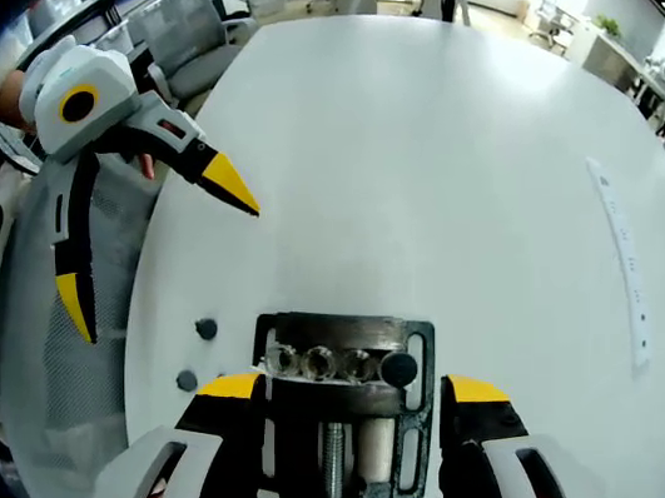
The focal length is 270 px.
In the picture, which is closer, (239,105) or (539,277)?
(539,277)

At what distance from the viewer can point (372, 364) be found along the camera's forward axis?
0.141 m

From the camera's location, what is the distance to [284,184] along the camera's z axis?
0.840ft

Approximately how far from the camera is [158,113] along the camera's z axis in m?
0.143

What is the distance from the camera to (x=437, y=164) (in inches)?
9.84

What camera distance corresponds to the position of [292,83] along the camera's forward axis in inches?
12.98

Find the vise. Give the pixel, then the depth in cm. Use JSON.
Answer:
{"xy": [346, 436], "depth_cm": 14.3}

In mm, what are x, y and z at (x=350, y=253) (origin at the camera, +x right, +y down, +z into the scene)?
(15, 4, 222)

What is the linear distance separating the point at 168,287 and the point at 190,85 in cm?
128.2

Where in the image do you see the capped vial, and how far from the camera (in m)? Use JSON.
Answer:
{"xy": [398, 369], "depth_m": 0.126}

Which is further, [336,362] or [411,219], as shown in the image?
[411,219]

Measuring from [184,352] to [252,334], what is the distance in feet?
0.238

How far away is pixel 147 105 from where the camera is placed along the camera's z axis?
138 mm

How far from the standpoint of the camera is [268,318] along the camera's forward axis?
0.202m

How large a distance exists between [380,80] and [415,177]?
7.13 inches

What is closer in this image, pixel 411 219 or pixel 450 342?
pixel 450 342

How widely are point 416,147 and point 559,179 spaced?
0.635ft

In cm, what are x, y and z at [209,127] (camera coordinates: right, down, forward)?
(-17.1, -16.8, 31.1)

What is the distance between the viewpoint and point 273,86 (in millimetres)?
332
